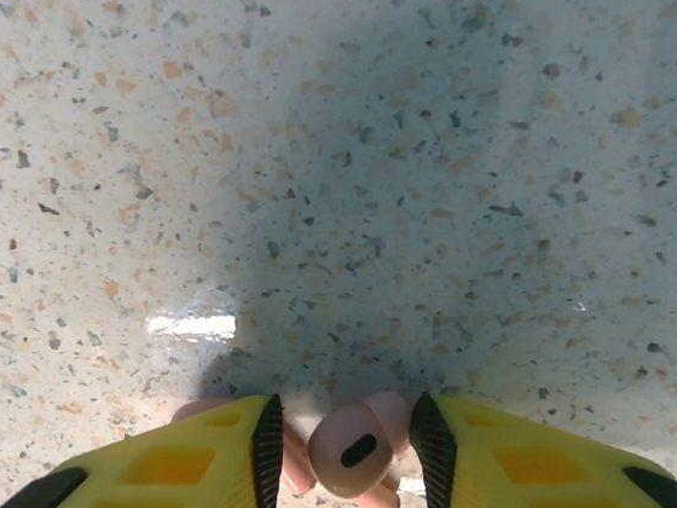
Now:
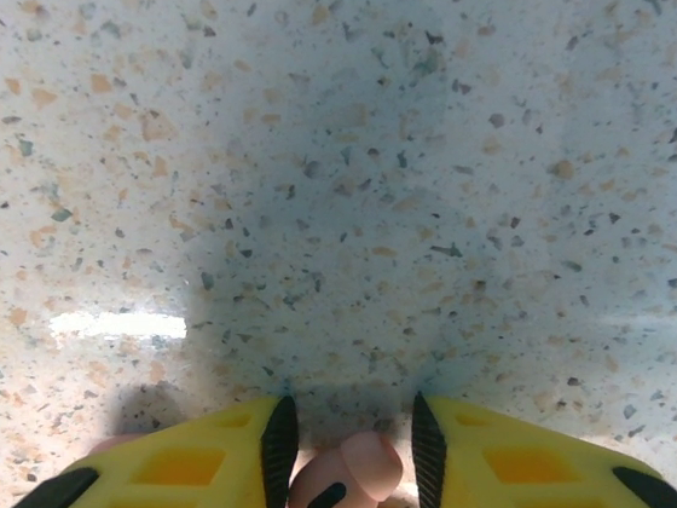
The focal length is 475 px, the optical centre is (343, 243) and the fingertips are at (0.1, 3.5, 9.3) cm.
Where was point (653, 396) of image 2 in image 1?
out of view
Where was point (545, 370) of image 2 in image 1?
[621, 335]
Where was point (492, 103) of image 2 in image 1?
[546, 53]
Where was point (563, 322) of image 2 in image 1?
[639, 282]
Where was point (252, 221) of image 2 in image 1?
[312, 190]
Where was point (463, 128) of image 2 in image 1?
[516, 82]
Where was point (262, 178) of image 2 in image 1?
[320, 147]
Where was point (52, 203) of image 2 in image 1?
[136, 183]
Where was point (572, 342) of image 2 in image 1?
[650, 304]
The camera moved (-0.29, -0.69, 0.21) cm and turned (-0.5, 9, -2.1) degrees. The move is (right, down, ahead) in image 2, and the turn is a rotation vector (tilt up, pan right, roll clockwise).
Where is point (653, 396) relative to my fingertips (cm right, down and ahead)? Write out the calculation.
Match in image 1: out of view, so can't triangulate
Estimated depth ≈ 9.2 cm
Right of the camera = (x - centre x) * depth / focal length = (653 - 343) * 9.2 / 475 = 6.0 cm
Down from the camera = (y - centre y) * depth / focal length = (396 - 243) * 9.2 / 475 = 3.0 cm
From the fingertips = (right, down, depth) - fingertips = (6.0, 3.0, 9.2) - (0.1, 3.5, 9.3) = (5.9, -0.5, -0.1) cm
Is that point where the fingertips would close? no
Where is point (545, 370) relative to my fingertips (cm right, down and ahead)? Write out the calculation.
Match in image 1: (621, 335)
Lens distortion: small
With the camera's turn undone = (621, 335) rotated by (0.5, -9, 2.1) degrees = (525, 332)
Disparity in y = 332 - 370 = -38 px
Pixels from centre = 332 - 243 = 89 px
Depth = (focal length * move down - pixels from centre * move ahead) / disparity = (475 * (-0.69) - 89 * 0.21) / (-38) = (-327.75 - 18.69) / (-38) = -346.44 / (-38) = 9.1 cm
Right of the camera = (x - centre x) * depth / focal length = (545 - 343) * 9.1 / 475 = 3.9 cm
Down from the camera = (y - centre y) * depth / focal length = (370 - 243) * 9.1 / 475 = 2.4 cm
From the fingertips = (right, down, depth) - fingertips = (3.9, 2.4, 9.1) - (0.1, 3.5, 9.3) = (3.8, -1.1, -0.2) cm
Is that point where the fingertips would close? maybe
